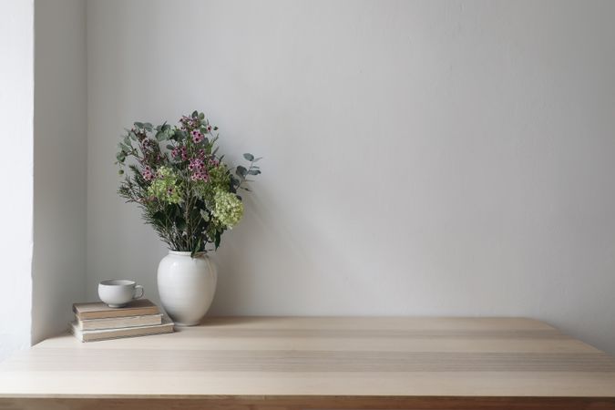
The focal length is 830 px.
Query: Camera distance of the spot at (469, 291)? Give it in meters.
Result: About 2.28 m
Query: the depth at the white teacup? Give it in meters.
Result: About 2.02 m
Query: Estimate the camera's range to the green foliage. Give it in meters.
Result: About 2.07 m
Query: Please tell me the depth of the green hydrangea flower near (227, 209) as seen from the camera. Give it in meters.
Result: About 2.05 m
